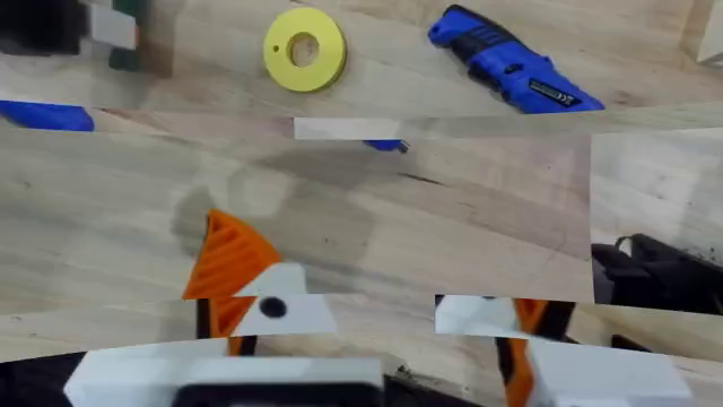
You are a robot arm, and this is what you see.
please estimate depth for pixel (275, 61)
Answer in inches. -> 17.7
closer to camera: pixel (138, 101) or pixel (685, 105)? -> pixel (685, 105)
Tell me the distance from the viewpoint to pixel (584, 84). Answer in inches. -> 16.4
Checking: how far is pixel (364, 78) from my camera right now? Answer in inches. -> 17.8
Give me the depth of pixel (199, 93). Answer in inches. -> 19.0
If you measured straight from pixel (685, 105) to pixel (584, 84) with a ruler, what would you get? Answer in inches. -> 3.8
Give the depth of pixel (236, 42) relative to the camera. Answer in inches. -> 18.5
